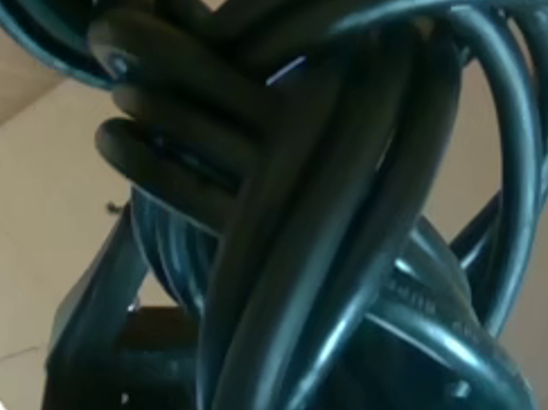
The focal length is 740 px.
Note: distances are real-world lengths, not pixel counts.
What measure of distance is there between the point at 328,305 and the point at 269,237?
1.0cm

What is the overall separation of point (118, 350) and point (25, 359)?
0.726m

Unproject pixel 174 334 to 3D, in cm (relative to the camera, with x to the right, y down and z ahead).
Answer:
(-2.6, 3.3, 18.8)

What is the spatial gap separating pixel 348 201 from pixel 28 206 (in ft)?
2.604

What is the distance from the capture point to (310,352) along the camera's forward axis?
8.3cm

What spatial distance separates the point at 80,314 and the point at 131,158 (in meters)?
0.084

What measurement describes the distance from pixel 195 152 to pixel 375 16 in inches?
1.11

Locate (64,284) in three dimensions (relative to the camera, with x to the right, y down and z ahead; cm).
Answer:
(-24.5, 9.3, 84.1)

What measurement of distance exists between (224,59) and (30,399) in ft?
2.789

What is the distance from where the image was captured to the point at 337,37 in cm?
9.1

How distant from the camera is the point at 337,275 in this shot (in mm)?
85

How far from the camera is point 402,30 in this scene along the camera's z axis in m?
0.094

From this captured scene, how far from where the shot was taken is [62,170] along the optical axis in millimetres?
822

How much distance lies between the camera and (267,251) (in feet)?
0.279

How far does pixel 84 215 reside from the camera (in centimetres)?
82.9

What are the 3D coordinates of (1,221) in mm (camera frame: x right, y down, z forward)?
(-314, 20, 825)

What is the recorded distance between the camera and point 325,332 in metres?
0.084

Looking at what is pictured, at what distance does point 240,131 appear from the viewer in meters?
0.091
